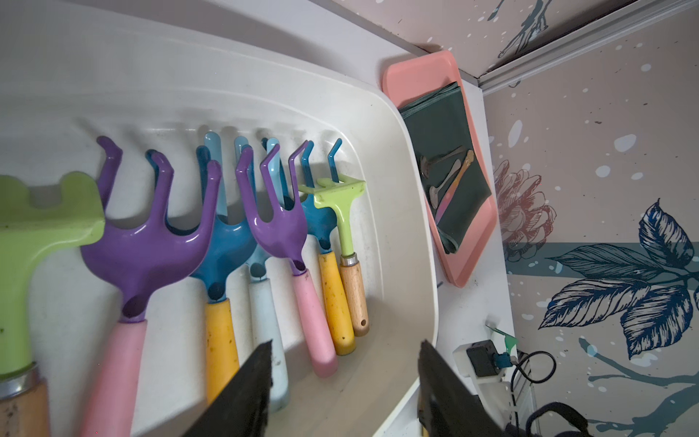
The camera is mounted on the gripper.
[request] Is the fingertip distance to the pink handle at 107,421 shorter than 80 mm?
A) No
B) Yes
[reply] A)
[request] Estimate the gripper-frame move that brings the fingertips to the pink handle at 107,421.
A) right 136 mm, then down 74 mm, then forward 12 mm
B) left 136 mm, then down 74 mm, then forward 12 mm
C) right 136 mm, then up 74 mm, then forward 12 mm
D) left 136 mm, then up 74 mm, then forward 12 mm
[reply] B)
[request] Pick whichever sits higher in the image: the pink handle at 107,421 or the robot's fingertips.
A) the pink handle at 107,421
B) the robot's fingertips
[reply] B)
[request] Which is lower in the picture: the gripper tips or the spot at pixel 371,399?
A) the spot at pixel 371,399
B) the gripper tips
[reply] A)
